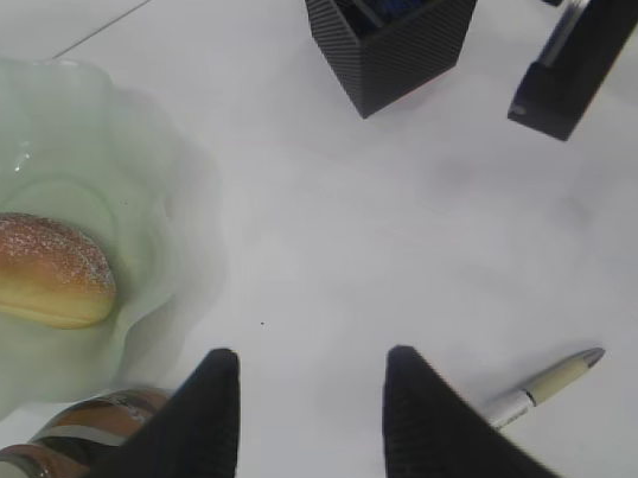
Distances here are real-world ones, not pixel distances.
Operator: I want to know how far point 275,249 is from point 528,465. No need to be exact.
Robot: 306 mm
Operator: Distance, point 461,472 to point 588,383? No need to be exact.
Robot: 313 mm
Operator: Estimate the distance between the camera and point 409,274. No need to be exact.
Robot: 369 mm
